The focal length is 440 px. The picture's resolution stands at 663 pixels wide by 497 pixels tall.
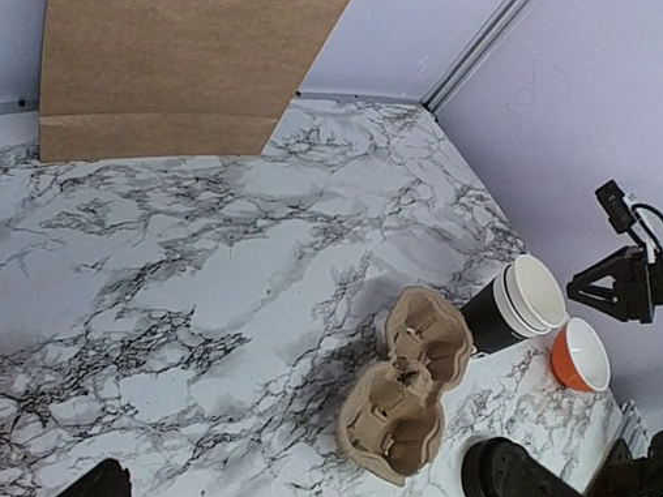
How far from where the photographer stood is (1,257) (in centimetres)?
30.4

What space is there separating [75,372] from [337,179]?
1.300ft

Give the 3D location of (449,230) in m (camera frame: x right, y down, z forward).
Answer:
(0.175, -0.027, 0.639)

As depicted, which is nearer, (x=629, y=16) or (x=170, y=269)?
(x=170, y=269)

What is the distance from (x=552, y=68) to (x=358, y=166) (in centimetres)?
43.5

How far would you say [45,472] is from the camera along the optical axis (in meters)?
0.239

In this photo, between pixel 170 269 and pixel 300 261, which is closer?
pixel 170 269

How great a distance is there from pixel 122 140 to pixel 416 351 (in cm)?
37.6

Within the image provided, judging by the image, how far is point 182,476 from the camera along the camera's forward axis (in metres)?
0.290

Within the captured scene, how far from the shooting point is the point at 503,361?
0.538m

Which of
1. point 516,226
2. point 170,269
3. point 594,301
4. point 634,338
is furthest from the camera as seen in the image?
point 516,226

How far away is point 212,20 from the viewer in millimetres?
325

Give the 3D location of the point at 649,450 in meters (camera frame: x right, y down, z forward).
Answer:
(0.456, 0.282, 0.471)

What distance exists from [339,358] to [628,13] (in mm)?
726

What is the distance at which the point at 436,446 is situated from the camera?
14.34 inches

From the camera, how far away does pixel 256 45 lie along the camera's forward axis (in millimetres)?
370

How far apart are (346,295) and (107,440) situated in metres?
0.280

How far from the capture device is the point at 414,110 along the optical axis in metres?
0.815

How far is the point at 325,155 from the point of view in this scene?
0.590 m

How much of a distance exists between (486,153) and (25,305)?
0.816 meters

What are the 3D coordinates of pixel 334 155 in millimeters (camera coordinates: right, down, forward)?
(5, -128, 600)

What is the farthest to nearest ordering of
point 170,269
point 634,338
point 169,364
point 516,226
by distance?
point 516,226
point 634,338
point 170,269
point 169,364

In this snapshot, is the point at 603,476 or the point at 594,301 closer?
the point at 594,301
